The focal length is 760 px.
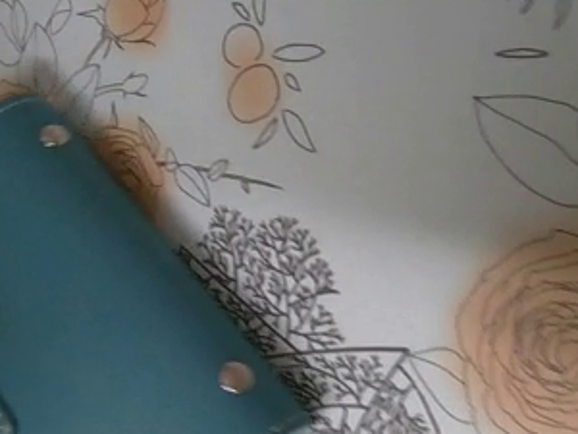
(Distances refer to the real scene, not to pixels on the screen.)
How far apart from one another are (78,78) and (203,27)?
39 millimetres

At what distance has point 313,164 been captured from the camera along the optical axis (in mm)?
150

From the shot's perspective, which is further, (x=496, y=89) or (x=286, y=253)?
(x=286, y=253)

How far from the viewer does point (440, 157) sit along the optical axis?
13.6 cm

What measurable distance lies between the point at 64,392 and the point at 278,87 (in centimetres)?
7.8

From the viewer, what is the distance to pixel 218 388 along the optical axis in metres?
0.144

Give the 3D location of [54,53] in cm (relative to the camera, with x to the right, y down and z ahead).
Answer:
(-5.9, -4.1, 18.8)

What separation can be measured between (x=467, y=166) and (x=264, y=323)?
52mm

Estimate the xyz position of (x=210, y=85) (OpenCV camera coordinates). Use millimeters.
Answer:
(-17, -27, 162)

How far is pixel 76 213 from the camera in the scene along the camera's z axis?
161mm

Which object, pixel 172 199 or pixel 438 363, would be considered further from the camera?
pixel 172 199

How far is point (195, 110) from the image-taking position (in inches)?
6.49

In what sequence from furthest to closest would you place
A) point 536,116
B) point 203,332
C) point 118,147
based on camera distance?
1. point 118,147
2. point 203,332
3. point 536,116

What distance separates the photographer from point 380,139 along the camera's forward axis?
14.2 cm

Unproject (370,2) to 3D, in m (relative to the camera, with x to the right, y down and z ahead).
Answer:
(0.014, -0.038, 0.142)

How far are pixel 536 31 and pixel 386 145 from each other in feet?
0.099

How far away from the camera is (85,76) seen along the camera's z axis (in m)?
0.182

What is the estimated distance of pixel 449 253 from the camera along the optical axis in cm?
13.6

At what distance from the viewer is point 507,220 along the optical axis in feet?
0.428

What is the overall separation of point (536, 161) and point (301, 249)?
0.047 metres

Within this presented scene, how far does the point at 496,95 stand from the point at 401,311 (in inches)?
1.60

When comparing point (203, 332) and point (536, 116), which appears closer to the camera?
point (536, 116)

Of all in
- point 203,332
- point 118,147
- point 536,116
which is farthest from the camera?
point 118,147
